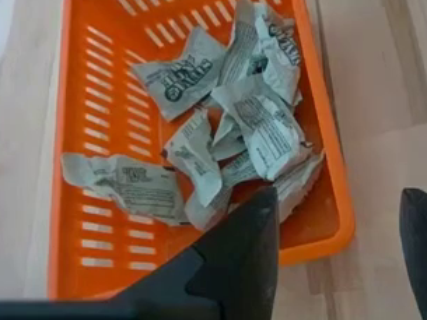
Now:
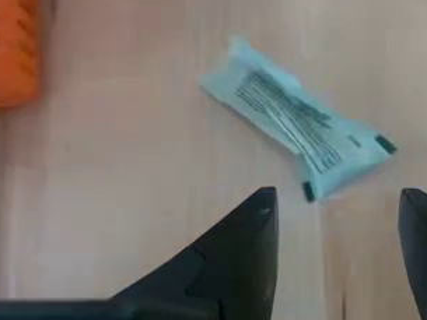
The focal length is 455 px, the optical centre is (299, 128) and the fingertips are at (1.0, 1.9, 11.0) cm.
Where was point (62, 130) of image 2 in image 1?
[370, 257]
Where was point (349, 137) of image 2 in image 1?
out of view
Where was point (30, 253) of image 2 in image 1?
out of view
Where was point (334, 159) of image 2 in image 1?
out of view
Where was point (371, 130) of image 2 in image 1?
out of view
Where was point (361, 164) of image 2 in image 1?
out of view
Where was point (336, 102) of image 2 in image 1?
out of view
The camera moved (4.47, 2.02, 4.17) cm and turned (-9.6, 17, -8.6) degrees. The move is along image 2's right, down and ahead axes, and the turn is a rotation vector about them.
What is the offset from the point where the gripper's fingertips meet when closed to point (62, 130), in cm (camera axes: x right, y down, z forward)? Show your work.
In image 1: (370, 257)
Lens distortion: small
With the camera's turn undone = (370, 257) rotated by (9.6, -17, 8.6) degrees = (220, 176)
Disparity in x = 220 - 62 = 158 px
Pixels from centre = 220 - 299 = -79 px
Depth = (focal length * move right - pixels from centre * move ahead) / disparity = (455 * 4.47 - (-79) * 4.17) / 158 = (2033.85 - (-329.43)) / 158 = 2363.28 / 158 = 15.0 cm
Right of the camera = (x - centre x) * depth / focal length = (62 - 299) * 15.0 / 455 = -7.8 cm
Down from the camera = (y - centre y) * depth / focal length = (130 - 128) * 15.0 / 455 = 0.1 cm
Offset = (right, down, depth) - fingertips = (-7.8, 0.1, 15.0) - (1.0, 1.9, 11.0) = (-8.8, -1.8, 4.0) cm
Between the fingers? no
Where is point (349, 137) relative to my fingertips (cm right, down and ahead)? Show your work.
In image 1: out of view, so can't triangulate
Depth ≈ 14.0 cm
Right of the camera = (x - centre x) * depth / focal length = (349 - 299) * 14.0 / 455 = 1.5 cm
Down from the camera = (y - centre y) * depth / focal length = (137 - 128) * 14.0 / 455 = 0.3 cm
Offset = (right, down, depth) - fingertips = (1.5, 0.3, 14.0) - (1.0, 1.9, 11.0) = (0.5, -1.6, 3.0) cm
Between the fingers? no
